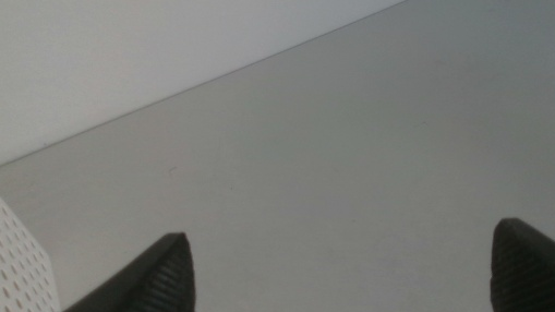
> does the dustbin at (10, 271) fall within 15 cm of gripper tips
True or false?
false
